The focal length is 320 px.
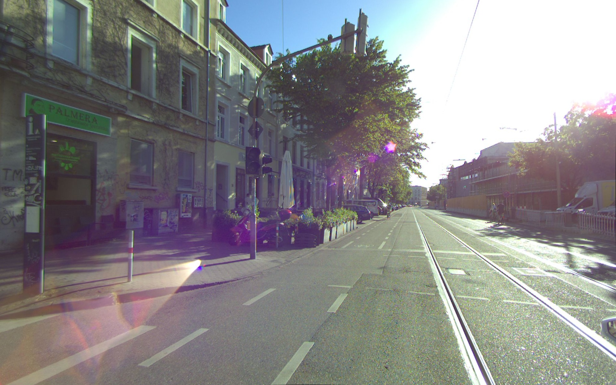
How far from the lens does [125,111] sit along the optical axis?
37.2ft

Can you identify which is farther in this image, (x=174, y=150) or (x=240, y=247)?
(x=174, y=150)

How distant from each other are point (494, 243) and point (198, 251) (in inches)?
428

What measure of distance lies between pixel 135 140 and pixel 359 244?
9365 mm

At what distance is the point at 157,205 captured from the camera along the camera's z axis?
42.5 feet

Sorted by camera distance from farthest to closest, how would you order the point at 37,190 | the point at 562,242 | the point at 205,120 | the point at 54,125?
the point at 205,120, the point at 562,242, the point at 54,125, the point at 37,190

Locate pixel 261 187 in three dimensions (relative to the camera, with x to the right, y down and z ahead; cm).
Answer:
(-346, -49, 2228)

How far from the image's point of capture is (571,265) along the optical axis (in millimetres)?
8060

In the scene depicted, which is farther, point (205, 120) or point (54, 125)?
point (205, 120)

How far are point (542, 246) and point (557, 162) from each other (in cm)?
2951

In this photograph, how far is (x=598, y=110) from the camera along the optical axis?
21.8m

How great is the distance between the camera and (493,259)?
875 centimetres

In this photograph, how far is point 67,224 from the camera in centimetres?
930

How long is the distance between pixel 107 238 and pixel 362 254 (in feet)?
27.9

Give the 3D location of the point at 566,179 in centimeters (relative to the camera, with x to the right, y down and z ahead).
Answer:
(2614, -146, 3222)

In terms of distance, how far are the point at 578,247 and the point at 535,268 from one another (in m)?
5.48

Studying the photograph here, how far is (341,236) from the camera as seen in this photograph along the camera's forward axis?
15.5m

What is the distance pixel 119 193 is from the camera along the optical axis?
37.0ft

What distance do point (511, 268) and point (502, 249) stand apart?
3.97m

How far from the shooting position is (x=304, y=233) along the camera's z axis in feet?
38.7

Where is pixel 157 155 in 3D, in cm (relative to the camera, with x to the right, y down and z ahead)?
(-628, -155, 1294)

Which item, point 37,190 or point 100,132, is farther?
point 100,132

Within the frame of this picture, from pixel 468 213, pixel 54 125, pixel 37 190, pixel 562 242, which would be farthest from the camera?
pixel 468 213
